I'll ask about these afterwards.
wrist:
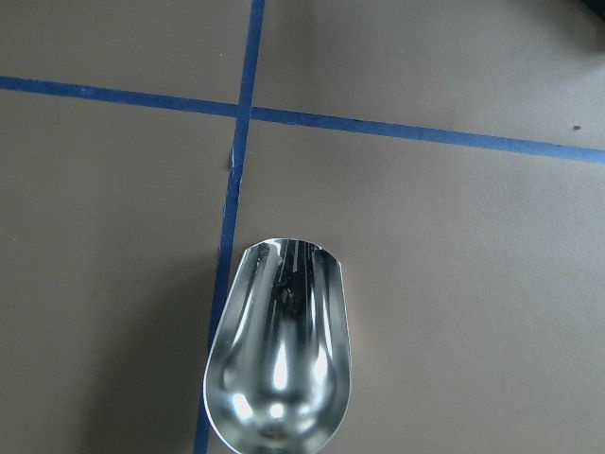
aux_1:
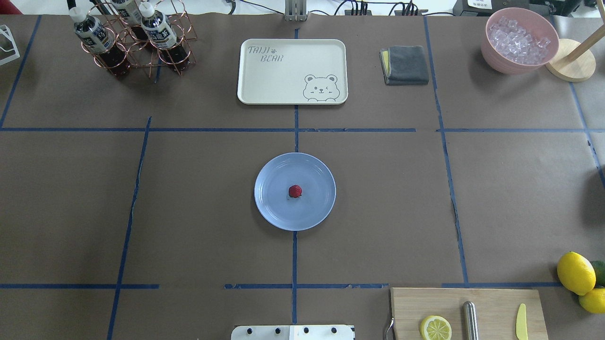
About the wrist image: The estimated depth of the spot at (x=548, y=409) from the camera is 33.8 centimetres.
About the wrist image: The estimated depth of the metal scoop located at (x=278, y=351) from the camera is 31.0 centimetres.
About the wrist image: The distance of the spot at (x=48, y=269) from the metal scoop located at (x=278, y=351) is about 18.4 centimetres.
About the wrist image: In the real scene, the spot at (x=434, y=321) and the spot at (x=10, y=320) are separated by 32.2 centimetres, point to point.
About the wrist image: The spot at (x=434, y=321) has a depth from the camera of 33.8 centimetres.
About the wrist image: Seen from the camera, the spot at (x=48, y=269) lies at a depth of 32.9 centimetres.
